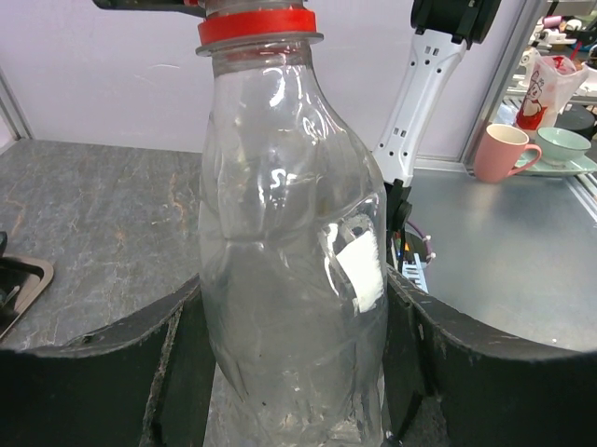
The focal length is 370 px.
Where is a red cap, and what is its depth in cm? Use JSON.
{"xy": [218, 28], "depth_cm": 8.3}
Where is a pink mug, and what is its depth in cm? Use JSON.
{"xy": [505, 143], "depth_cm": 71.3}
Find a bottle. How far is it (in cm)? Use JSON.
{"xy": [293, 207], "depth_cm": 9.0}
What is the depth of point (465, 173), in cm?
80.5
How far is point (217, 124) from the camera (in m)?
0.093
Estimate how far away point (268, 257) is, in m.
0.092
